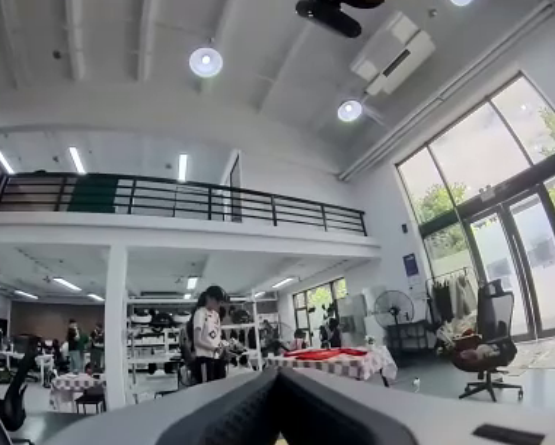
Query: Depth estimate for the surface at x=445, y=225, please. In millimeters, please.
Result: Around 3968 mm.
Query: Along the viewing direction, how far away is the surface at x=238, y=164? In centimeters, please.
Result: Around 499.3 cm.
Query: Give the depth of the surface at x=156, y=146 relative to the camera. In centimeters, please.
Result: Around 525.9 cm.
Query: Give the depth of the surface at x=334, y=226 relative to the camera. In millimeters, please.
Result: Around 5090 mm.
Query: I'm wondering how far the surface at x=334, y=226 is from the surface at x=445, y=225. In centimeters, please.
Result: Around 241.3 cm.
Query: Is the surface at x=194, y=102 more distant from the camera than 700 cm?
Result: No.
